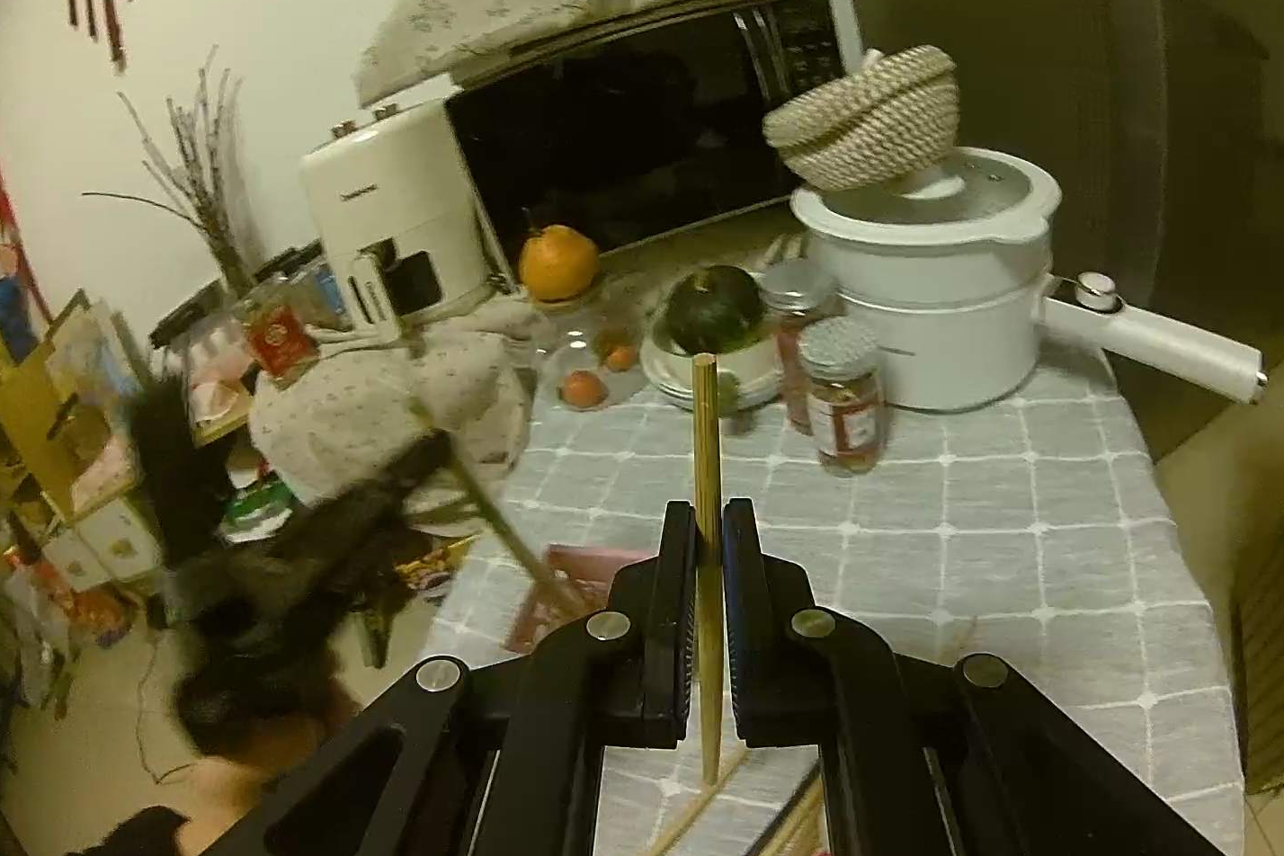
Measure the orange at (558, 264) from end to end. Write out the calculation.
Actual size ≈ 7.9 cm
Endpoints: (558, 224), (558, 304)
Apparent size = 304 - 224 = 80 px
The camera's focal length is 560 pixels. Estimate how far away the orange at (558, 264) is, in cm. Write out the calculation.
Distance from the camera = focal length * actual size / apparent size = 560 * 7.9 / 80 = 55.3 cm
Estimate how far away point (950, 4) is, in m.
0.55
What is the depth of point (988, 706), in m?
0.06
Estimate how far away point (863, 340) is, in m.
0.38
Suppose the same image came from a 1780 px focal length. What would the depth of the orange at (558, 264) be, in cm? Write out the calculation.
Distance from the camera = focal length * actual size / apparent size = 1780 * 7.9 / 80 = 175.8 cm
